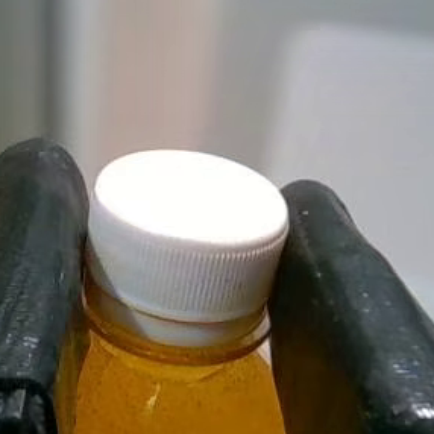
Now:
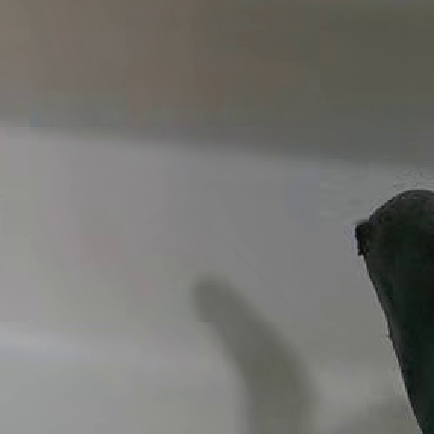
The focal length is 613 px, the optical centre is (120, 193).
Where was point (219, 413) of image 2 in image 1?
out of view
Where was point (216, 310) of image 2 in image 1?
out of view
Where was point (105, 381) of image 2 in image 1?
out of view
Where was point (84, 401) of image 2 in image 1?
out of view
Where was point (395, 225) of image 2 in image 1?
on the gripper
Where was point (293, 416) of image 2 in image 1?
out of view
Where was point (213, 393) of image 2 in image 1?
out of view
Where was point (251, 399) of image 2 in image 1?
out of view
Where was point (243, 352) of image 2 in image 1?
out of view
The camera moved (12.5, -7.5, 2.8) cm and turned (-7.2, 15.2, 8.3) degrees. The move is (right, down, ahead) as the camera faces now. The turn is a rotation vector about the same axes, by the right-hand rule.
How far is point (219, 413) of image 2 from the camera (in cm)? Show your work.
Match in image 1: out of view, so can't triangulate
Depth by eye ≈ 24.0 cm
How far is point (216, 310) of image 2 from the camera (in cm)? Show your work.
Match in image 1: out of view, so can't triangulate
Depth by eye ≈ 23.1 cm
